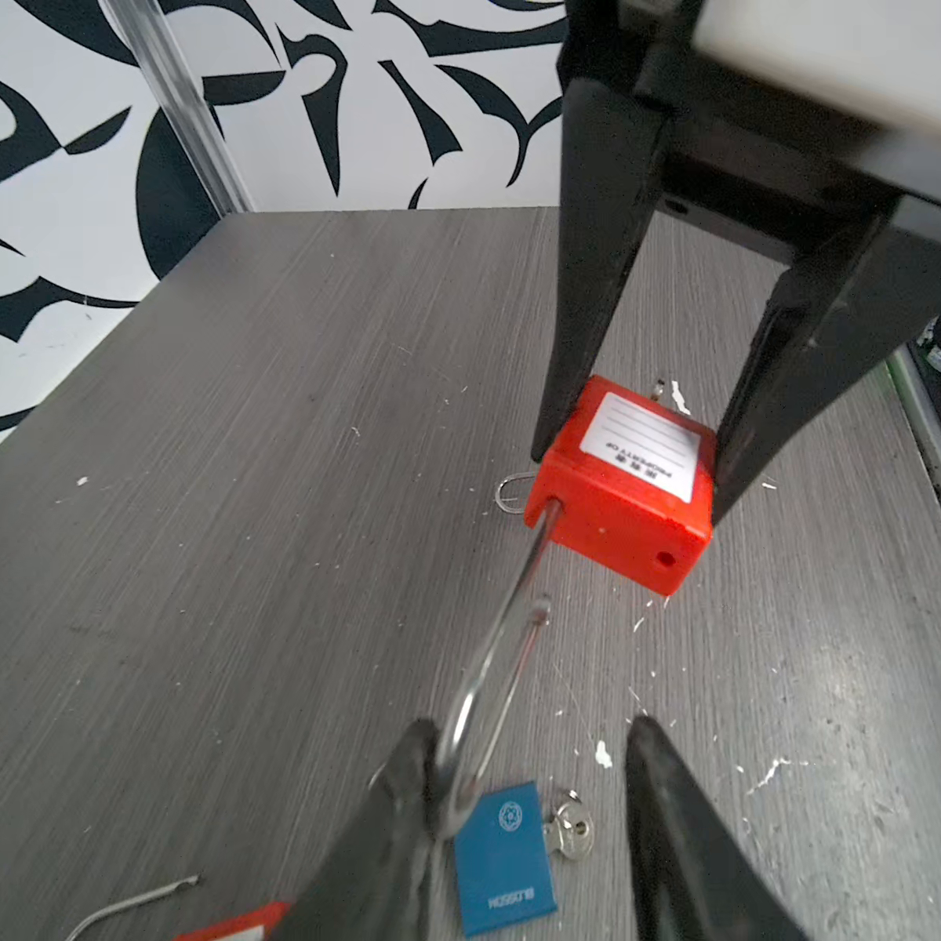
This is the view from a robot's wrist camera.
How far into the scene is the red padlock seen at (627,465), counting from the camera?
around 11.9 centimeters
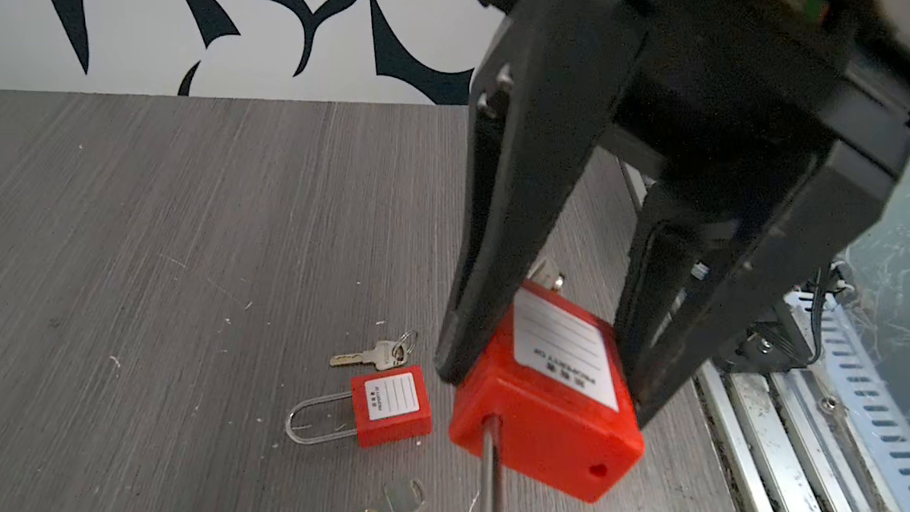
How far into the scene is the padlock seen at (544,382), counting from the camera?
around 11.4 centimeters
